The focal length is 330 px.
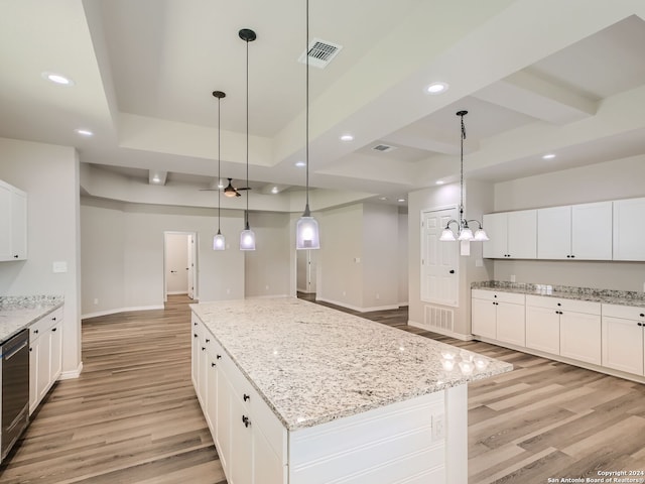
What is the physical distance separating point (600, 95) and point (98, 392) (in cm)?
597

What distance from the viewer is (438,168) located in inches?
214

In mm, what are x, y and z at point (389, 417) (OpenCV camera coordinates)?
(281, 737, 1396)

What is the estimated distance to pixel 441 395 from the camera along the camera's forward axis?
155cm

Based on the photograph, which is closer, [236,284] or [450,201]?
[450,201]

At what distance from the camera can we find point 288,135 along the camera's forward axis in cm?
406

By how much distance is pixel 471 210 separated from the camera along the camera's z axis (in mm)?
5363

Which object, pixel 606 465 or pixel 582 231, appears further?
pixel 582 231

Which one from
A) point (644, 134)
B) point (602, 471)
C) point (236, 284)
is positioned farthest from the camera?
point (236, 284)

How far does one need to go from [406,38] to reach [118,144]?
3228 mm

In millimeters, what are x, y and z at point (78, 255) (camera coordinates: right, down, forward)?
(-2889, 161, 3934)

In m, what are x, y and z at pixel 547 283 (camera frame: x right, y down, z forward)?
(3.36, 0.62, 4.96)

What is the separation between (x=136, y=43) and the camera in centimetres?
249

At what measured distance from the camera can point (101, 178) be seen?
22.5 ft

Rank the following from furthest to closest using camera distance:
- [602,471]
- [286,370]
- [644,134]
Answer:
[644,134], [602,471], [286,370]

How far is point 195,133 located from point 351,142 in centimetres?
196

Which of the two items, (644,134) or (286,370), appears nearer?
(286,370)

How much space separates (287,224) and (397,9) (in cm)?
815

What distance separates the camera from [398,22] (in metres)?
2.28

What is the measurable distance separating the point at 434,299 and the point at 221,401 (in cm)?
463

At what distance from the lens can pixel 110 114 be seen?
296 centimetres

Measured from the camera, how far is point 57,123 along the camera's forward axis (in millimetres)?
3127

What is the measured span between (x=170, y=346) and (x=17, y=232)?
2.61 m
